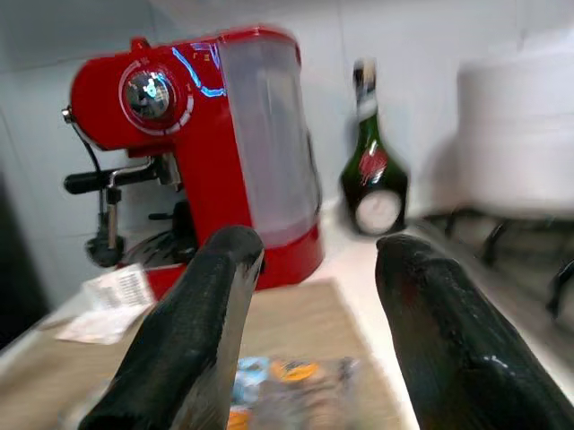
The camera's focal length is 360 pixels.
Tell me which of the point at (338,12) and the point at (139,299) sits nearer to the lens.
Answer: The point at (139,299).
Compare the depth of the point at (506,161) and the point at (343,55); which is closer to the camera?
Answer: The point at (506,161).
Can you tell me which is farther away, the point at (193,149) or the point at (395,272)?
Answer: The point at (193,149).
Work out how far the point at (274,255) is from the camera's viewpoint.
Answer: Roughly 41.5cm.
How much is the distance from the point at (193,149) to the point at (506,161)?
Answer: Roughly 33.9cm.
